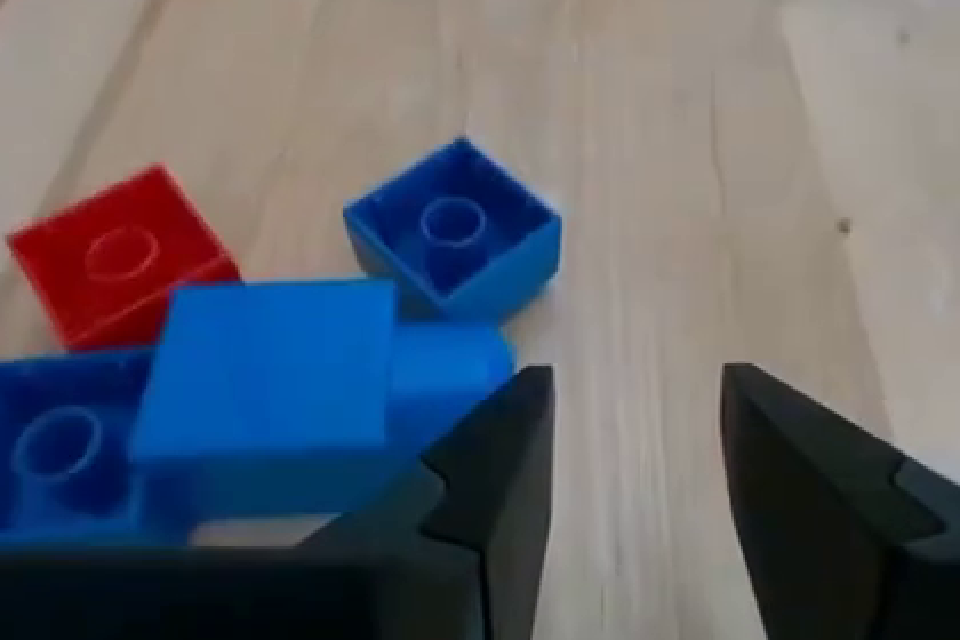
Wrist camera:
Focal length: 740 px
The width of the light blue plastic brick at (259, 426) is 3.7 cm.
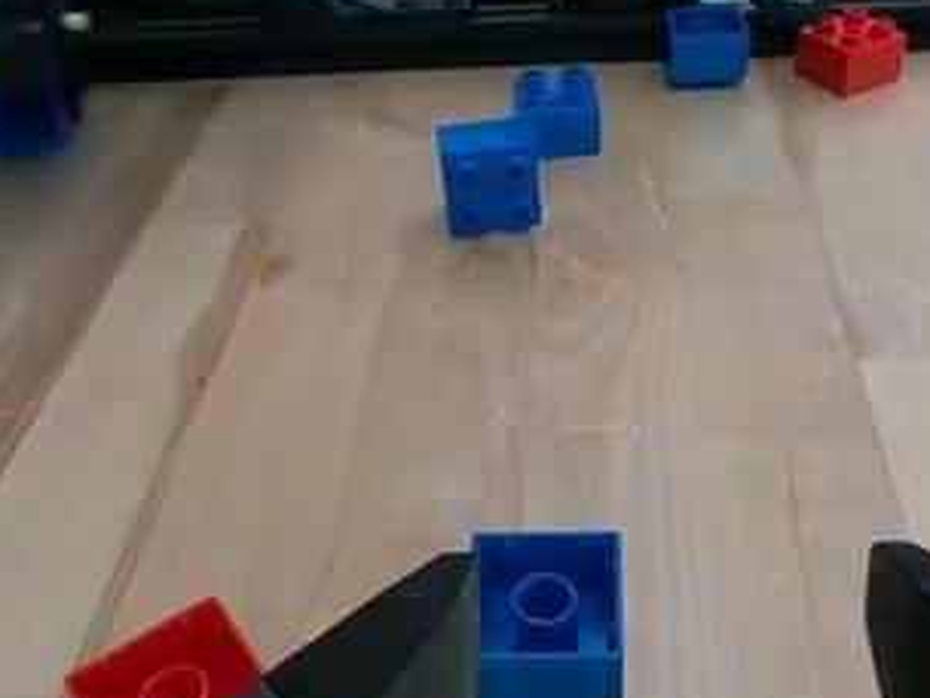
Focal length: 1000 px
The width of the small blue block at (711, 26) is 3.3 cm.
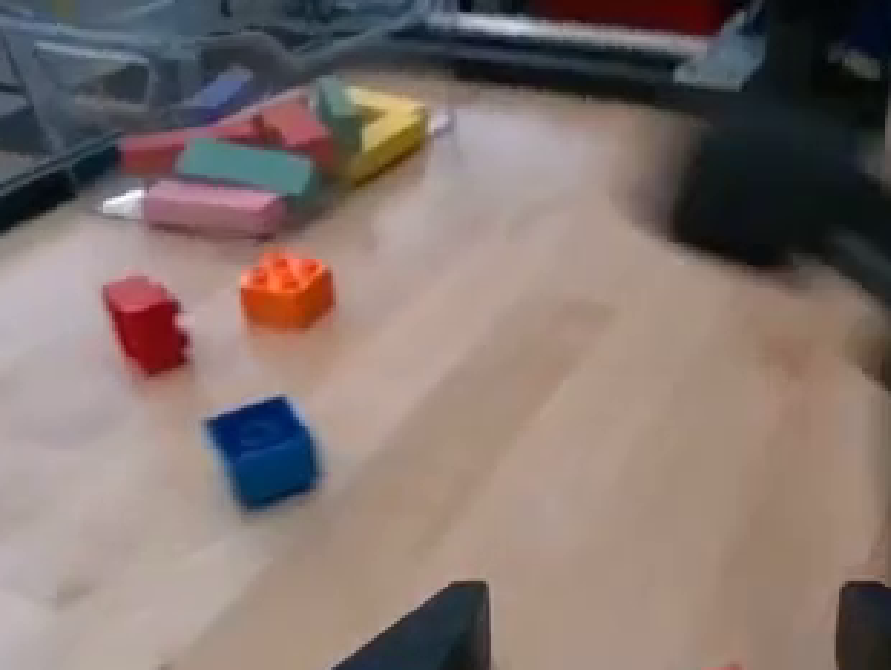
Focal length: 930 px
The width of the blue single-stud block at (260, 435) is 3.0 cm.
